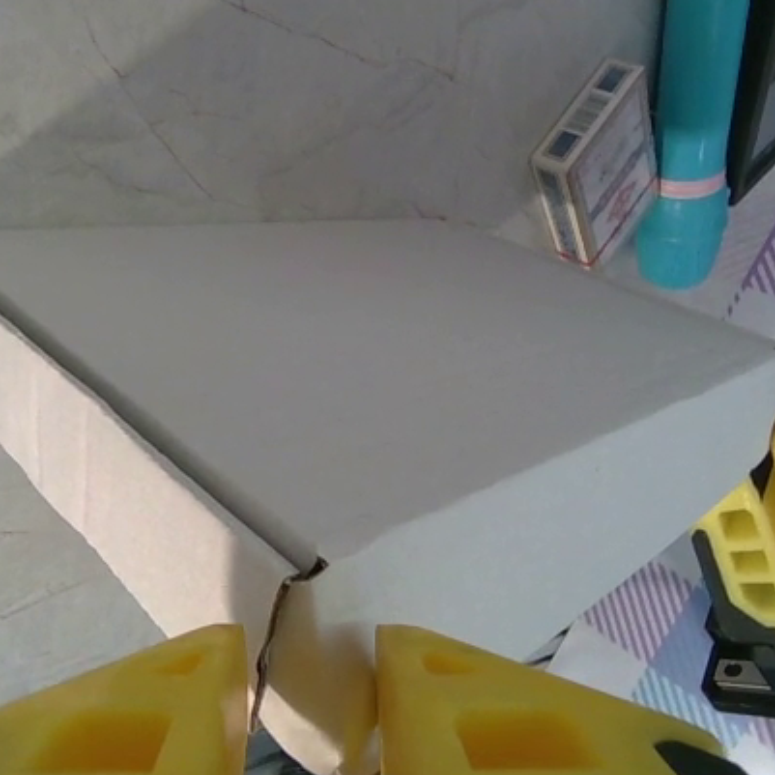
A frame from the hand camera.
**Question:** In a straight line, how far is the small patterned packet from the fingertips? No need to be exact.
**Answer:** Approximately 296 mm.

